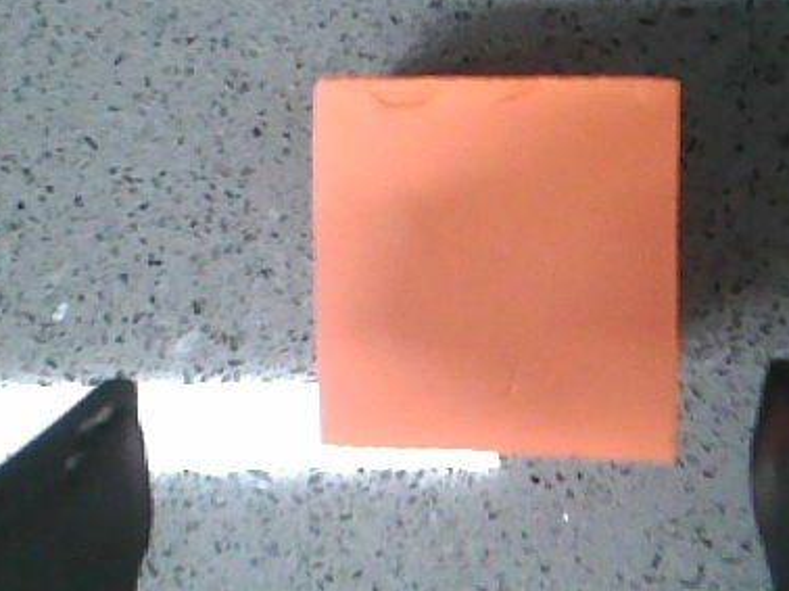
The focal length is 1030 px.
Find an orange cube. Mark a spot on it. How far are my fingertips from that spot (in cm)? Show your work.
Where the fingertips would meet: pixel (474, 450), depth ≈ 11.7 cm
Orange cube: pixel (499, 211), depth ≈ 16.6 cm
Forward = object depth - fingertip depth = 16.6 - 11.7 = 4.9 cm
Right of the fingertips ≈ 0.5 cm
Down from the fingertips ≈ -2.5 cm
Straight-line distance = √(forward² + right² + down²) = √(4.9² + 0.5² + (-2.5)²) = 5.5 cm
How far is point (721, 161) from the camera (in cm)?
22.2
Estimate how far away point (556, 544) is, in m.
0.227
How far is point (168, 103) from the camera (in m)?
0.231
